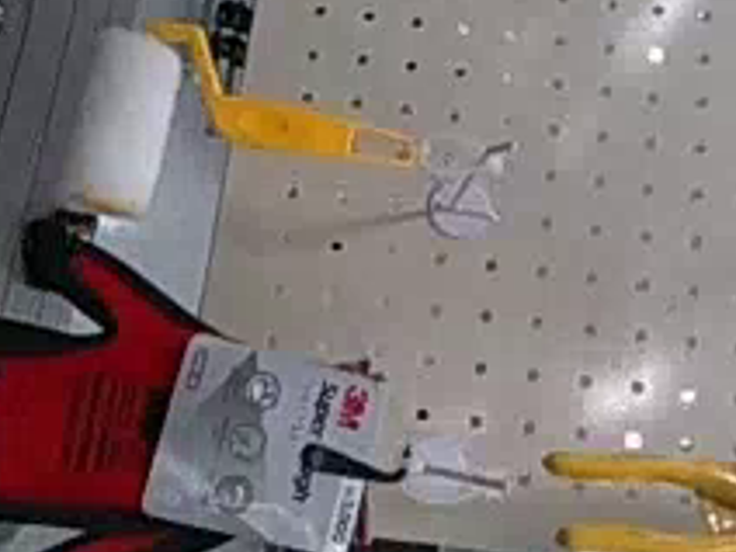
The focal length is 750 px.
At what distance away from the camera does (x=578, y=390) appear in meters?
0.404

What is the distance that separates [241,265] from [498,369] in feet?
0.500

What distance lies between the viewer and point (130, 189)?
1.125 ft

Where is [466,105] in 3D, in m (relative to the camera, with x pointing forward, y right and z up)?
(0.446, 0.058, 0.099)

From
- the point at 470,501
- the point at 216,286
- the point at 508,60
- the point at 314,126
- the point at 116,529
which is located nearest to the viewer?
the point at 116,529

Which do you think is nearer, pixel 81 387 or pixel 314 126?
pixel 81 387

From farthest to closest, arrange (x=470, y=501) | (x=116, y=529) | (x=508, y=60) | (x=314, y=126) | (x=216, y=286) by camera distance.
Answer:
1. (x=508, y=60)
2. (x=216, y=286)
3. (x=470, y=501)
4. (x=314, y=126)
5. (x=116, y=529)

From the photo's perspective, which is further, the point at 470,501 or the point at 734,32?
the point at 734,32

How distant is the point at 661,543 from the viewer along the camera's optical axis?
287mm

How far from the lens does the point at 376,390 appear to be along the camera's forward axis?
1.024 ft

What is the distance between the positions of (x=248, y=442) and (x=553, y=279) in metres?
0.204

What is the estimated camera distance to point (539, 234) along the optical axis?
0.427 metres

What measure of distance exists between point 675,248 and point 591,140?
7.9cm

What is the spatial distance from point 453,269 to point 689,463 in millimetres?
161

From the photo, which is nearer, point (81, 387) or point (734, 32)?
point (81, 387)

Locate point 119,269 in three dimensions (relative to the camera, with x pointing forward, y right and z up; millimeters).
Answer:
(312, -102, 2)

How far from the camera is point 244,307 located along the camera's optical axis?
413 mm

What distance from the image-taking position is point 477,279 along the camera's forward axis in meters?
0.419

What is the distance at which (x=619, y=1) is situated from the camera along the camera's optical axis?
0.466 meters

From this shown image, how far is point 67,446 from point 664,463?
250 mm

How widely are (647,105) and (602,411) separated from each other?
0.605 ft

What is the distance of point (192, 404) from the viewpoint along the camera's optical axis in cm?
30.0

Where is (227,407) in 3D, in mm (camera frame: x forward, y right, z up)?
(302, -57, -54)
